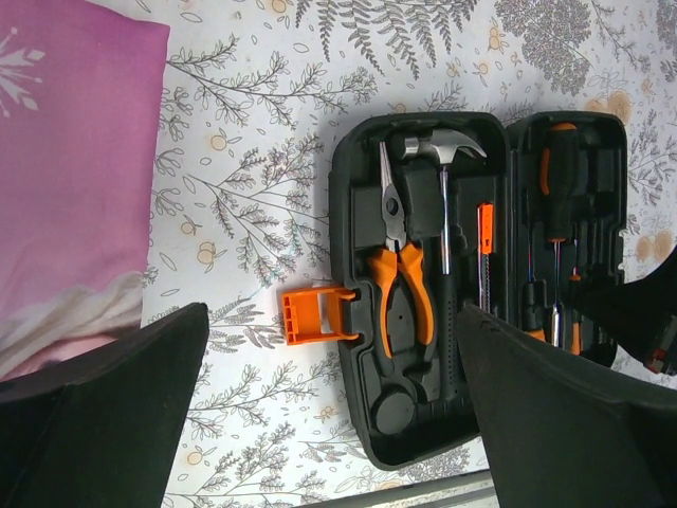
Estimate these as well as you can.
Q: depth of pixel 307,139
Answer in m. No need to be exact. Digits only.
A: 0.27
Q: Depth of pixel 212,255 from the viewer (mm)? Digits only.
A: 255
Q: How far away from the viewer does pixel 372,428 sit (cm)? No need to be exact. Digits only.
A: 30
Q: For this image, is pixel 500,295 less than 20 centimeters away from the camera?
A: nope
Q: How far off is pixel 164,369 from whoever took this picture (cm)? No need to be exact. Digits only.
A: 11
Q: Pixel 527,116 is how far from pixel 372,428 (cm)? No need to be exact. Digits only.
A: 27
